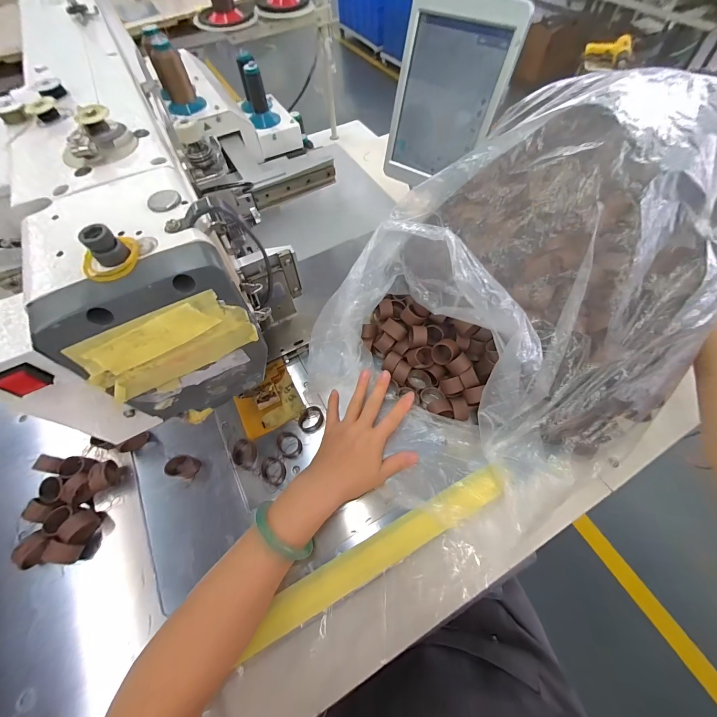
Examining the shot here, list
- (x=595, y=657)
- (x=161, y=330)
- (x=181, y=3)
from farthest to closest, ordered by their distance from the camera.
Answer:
1. (x=181, y=3)
2. (x=595, y=657)
3. (x=161, y=330)

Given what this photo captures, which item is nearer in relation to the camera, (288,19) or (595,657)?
(288,19)

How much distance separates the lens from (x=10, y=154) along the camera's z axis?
24.9 cm

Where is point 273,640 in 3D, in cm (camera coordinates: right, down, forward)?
(-8.1, 27.1, 29.7)

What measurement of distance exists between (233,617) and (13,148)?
42.5 cm

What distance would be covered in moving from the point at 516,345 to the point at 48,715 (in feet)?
1.78

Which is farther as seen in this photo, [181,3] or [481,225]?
[181,3]

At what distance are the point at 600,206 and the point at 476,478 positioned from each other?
29.8 centimetres

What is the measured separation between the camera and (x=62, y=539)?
0.32m

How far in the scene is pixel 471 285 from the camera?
0.28 metres

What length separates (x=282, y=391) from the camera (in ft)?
1.37

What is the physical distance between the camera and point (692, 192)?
0.954 feet

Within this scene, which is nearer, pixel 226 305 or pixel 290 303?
pixel 226 305

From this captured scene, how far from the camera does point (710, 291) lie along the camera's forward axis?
30.4cm

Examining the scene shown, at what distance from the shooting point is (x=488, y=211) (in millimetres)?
335

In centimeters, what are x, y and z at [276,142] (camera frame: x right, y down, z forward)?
(-17.7, -46.6, 66.8)

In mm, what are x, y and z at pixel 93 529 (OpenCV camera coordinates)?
(-288, 187, 337)

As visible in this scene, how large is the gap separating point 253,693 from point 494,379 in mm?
363

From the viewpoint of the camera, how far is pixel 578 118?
304mm

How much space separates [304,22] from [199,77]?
0.852 feet

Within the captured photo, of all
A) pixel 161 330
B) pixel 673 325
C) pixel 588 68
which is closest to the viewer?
pixel 161 330

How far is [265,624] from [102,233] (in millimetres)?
356

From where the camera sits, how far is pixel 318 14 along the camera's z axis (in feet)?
2.32
